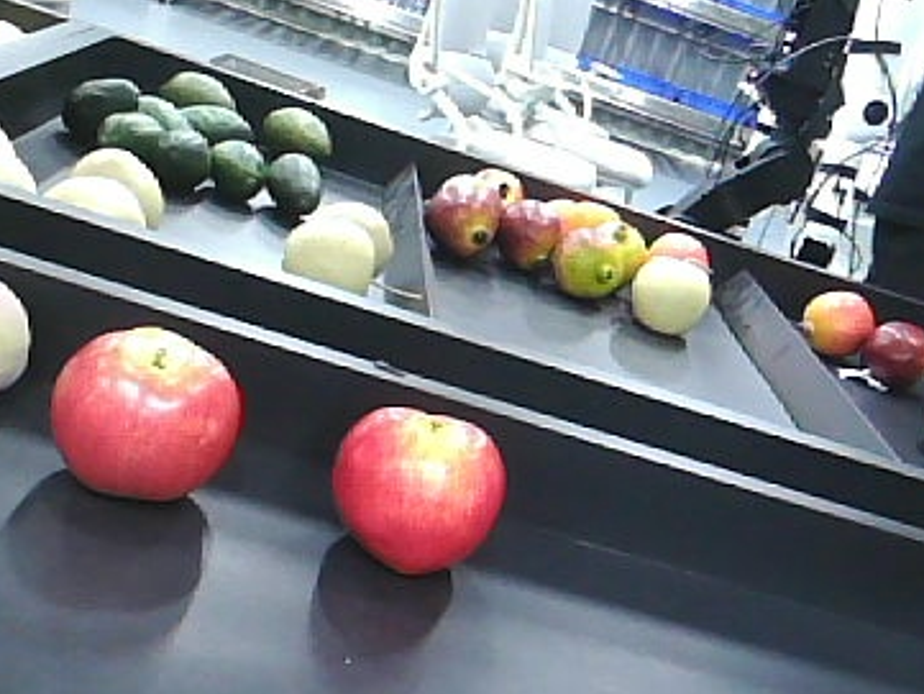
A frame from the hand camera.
1. If only the right half of the picture were kept, would the red apple be cropped out?
yes
2. The red apple lands on which side, right or left, if the image is flipped top-to-bottom?
left
